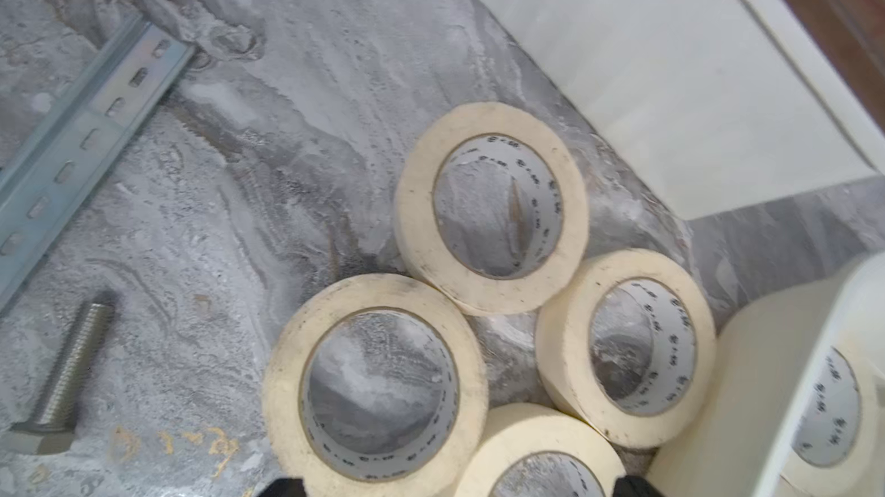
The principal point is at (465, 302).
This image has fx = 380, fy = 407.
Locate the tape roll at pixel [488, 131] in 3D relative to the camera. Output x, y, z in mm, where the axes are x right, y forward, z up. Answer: 17, 220, 84
